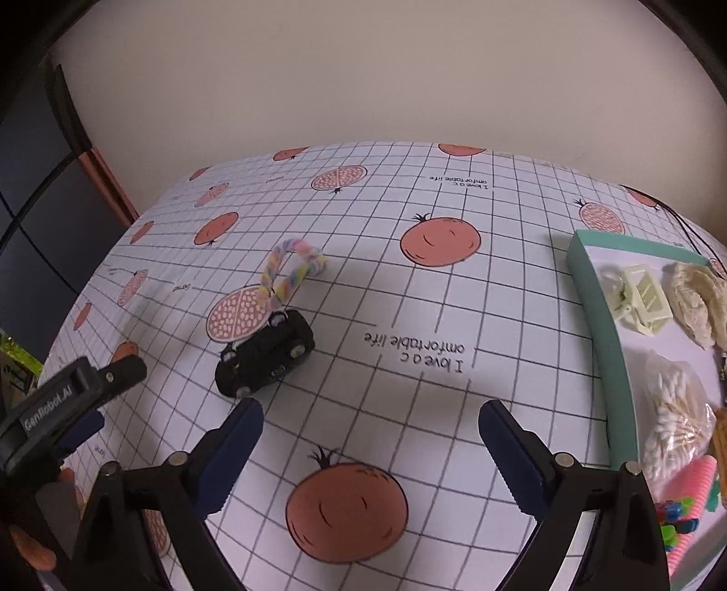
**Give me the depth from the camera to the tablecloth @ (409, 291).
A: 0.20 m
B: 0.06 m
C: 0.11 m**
A

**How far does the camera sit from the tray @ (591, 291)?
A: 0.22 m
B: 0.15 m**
B

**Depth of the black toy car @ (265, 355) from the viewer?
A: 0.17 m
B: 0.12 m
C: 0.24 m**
A

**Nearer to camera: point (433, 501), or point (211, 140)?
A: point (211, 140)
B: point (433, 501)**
B

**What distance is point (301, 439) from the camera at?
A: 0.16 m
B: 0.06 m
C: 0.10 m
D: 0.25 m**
A

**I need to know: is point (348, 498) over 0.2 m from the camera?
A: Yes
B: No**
B

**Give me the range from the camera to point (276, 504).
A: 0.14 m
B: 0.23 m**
A

